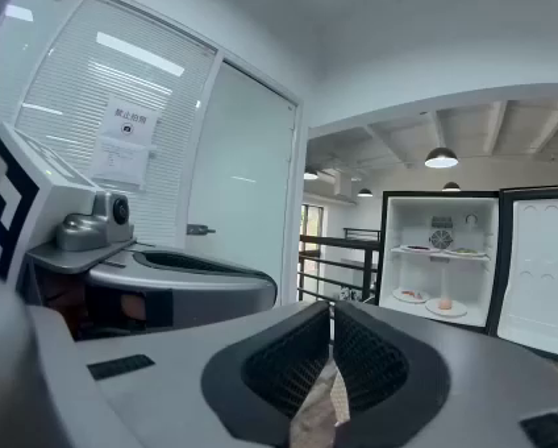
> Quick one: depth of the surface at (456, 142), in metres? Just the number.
3.23
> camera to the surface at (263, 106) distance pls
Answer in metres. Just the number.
1.72
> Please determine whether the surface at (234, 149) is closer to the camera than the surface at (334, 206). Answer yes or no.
Yes.
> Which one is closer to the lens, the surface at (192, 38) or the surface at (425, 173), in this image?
surface at (192, 38)
